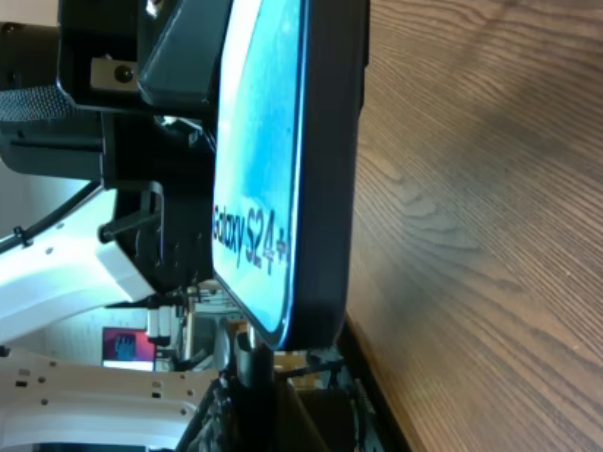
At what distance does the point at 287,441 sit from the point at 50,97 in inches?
7.78

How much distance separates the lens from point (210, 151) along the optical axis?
0.815ft

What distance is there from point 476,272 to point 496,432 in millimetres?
109

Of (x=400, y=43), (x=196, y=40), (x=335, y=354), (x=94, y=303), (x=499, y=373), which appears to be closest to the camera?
(x=196, y=40)

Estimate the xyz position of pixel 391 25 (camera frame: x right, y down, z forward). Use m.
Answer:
(0.090, -0.203, 0.489)

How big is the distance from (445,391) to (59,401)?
1.007 feet

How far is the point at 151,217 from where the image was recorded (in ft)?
0.829

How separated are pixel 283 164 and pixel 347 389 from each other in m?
0.472

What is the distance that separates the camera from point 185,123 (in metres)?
0.204

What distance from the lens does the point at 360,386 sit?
0.491 m

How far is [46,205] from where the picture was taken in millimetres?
3298

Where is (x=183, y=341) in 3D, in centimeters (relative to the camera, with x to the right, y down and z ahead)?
(-63.4, 61.8, 249.2)

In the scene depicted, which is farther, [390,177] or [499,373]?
[390,177]

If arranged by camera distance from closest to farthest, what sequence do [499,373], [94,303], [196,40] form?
[196,40] < [94,303] < [499,373]

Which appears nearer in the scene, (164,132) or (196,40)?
(196,40)

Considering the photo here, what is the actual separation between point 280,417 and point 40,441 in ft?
1.228

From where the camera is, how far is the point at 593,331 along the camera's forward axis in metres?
0.265

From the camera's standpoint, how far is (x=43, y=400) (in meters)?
0.355

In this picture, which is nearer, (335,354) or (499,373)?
(499,373)

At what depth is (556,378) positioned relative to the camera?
286 mm

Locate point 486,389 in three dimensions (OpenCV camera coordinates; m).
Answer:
(0.129, 0.115, 0.341)

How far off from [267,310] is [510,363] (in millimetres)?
299

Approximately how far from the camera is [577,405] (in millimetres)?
272
